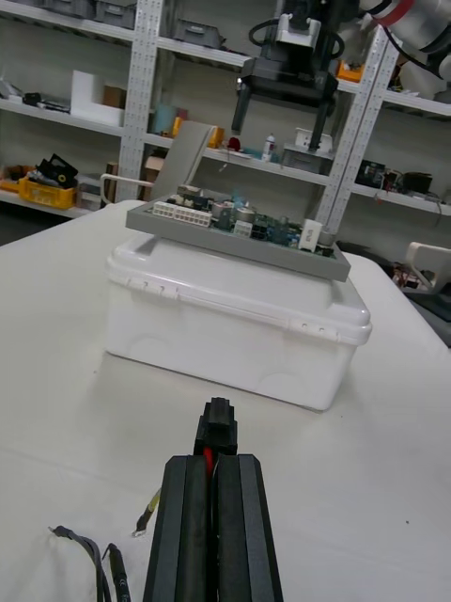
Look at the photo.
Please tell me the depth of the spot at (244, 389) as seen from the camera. It's 36.1 centimetres away.
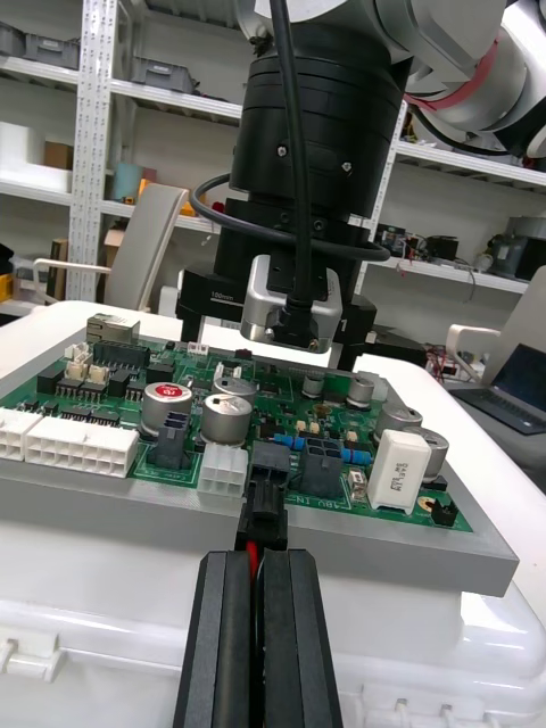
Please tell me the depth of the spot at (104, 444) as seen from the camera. It's 13.5 centimetres away.
